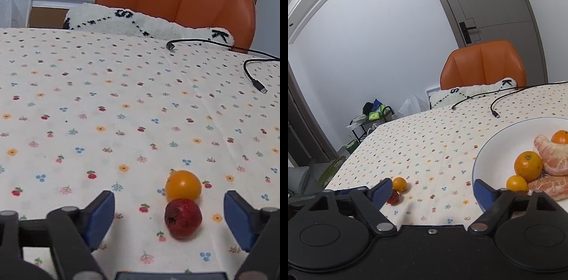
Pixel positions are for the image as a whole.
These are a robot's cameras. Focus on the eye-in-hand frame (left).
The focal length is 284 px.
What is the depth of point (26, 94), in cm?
25.8
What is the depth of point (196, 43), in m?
0.506
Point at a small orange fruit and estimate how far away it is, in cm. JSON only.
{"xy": [183, 185], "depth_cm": 18.8}
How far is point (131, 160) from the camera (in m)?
0.223
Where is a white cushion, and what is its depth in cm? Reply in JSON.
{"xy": [144, 21], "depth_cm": 73.6}
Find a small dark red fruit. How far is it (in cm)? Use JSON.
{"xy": [183, 219], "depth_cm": 16.8}
